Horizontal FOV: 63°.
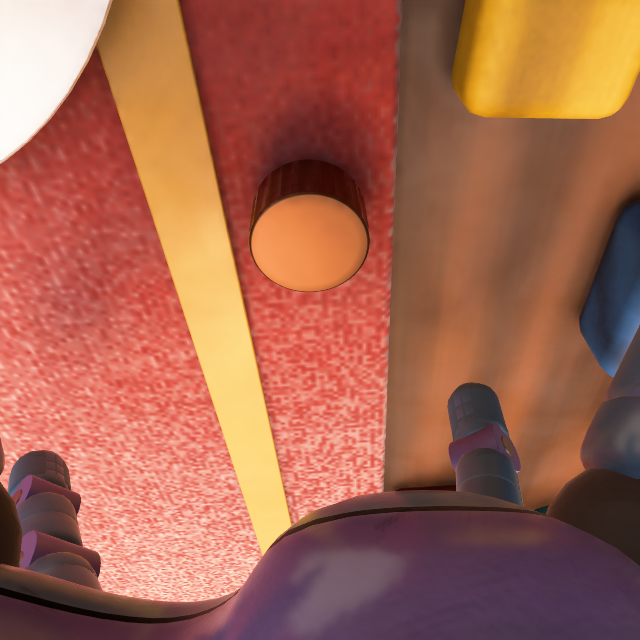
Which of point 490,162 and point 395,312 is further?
point 395,312

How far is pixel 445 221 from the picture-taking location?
0.713 ft

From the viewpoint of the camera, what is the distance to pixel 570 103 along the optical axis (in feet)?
0.514

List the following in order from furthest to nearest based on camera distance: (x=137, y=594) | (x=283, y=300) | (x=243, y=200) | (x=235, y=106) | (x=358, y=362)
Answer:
1. (x=137, y=594)
2. (x=358, y=362)
3. (x=283, y=300)
4. (x=243, y=200)
5. (x=235, y=106)

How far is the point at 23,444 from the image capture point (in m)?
0.303

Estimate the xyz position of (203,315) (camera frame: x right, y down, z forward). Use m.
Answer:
(-0.052, -0.002, 0.234)

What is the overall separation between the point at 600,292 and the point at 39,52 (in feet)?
0.739

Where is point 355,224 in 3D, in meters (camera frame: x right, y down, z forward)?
(0.012, -0.032, 0.175)

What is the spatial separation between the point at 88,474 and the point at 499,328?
0.856 ft

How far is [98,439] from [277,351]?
0.129 m

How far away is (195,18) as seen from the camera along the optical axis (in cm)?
15.6

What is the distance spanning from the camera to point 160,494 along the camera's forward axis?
0.345 meters

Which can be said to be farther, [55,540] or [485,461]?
[485,461]

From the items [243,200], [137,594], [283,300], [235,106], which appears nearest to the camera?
[235,106]

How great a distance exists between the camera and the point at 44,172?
0.619 feet

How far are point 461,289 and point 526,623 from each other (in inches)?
8.82

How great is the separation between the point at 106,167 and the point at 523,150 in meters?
0.155

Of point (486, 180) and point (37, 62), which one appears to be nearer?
point (37, 62)

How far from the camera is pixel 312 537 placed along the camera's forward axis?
0.116 ft

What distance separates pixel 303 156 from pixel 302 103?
0.019 m

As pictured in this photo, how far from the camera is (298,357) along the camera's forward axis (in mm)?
258

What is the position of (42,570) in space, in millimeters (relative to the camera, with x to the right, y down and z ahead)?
(-76, 69, 143)

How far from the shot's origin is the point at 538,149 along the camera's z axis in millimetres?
197
